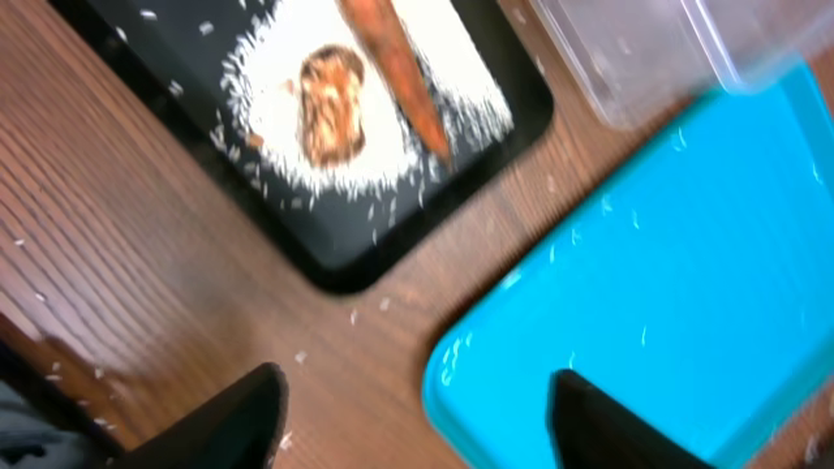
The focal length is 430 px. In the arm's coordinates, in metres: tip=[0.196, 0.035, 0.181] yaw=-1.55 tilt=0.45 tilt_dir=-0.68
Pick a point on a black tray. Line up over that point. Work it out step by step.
Black tray: pixel (343, 255)
Spot straight below the gripper: (329, 254)
Gap right in the image ~ 0.009 m
Gap up in the image ~ -0.001 m
Image right, in the arm's axes = (cos(yaw), sin(yaw)) = (cos(-1.55), sin(-1.55)) = (0.021, -1.000)
Image up, in the arm's axes = (-sin(yaw), cos(yaw)) = (1.000, 0.021)
Move = gap right * image right + gap up * image up = 0.009 * (0.021, -1.000) + (-0.001) * (1.000, 0.021) = (-0.001, -0.009) m
New position = tip + move = (0.196, 0.035) + (-0.001, -0.009) = (0.195, 0.026) m
Distance to move = sqrt((-0.001)**2 + (-0.009)**2) = 0.009 m
Lined up already (within 0.02 m)? 0.009 < 0.02, so yes
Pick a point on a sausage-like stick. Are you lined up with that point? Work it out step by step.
Sausage-like stick: pixel (388, 41)
Spot straight below the gripper: (329, 254)
Gap right in the image ~ 0.037 m
Gap up in the image ~ 0.133 m
Image right, in the arm's axes = (cos(yaw), sin(yaw)) = (cos(-1.55), sin(-1.55)) = (0.021, -1.000)
Image up, in the arm's axes = (-sin(yaw), cos(yaw)) = (1.000, 0.021)
Move = gap right * image right + gap up * image up = 0.037 * (0.021, -1.000) + 0.133 * (1.000, 0.021) = (0.134, -0.034) m
New position = tip + move = (0.196, 0.035) + (0.134, -0.034) = (0.330, 0.001) m
Distance to move = sqrt(0.134**2 + (-0.034)**2) = 0.138 m
Lined up (within 0.02 m)? 0.138 >= 0.02, so no
